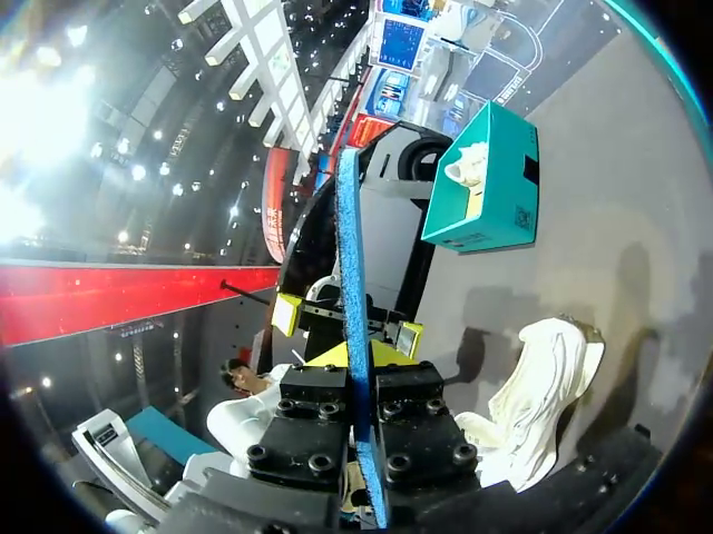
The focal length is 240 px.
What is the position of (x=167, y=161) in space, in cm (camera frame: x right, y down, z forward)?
(-423.4, -210.4, 361.9)

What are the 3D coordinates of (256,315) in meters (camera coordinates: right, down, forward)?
(-2.980, 1.707, 6.279)

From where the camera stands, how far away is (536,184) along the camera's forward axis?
370 mm

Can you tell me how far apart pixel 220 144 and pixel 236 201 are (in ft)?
6.13

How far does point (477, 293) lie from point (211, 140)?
6376 millimetres

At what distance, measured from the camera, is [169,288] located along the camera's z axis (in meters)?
4.36

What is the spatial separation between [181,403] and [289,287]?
6.52m

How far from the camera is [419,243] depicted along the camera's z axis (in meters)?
2.65

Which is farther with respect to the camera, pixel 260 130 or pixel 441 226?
pixel 260 130

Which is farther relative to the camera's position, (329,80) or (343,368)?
(329,80)

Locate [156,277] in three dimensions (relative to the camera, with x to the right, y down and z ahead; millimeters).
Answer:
(-4696, 481, 3962)

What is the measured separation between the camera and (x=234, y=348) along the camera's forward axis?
230.74 inches

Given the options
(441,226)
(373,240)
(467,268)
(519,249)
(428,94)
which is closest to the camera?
(519,249)

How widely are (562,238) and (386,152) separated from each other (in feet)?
8.87

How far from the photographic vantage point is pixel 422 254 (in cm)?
264.9

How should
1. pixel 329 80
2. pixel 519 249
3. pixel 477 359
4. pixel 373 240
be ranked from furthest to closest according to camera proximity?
pixel 329 80
pixel 373 240
pixel 477 359
pixel 519 249

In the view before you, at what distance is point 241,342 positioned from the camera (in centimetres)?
593.9

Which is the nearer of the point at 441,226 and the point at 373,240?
the point at 441,226

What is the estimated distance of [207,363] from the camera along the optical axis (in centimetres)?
559.8

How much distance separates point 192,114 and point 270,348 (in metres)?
5.29

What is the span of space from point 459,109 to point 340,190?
5.73 meters

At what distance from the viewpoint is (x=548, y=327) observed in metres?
0.19

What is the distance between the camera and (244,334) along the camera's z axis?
6.03 meters
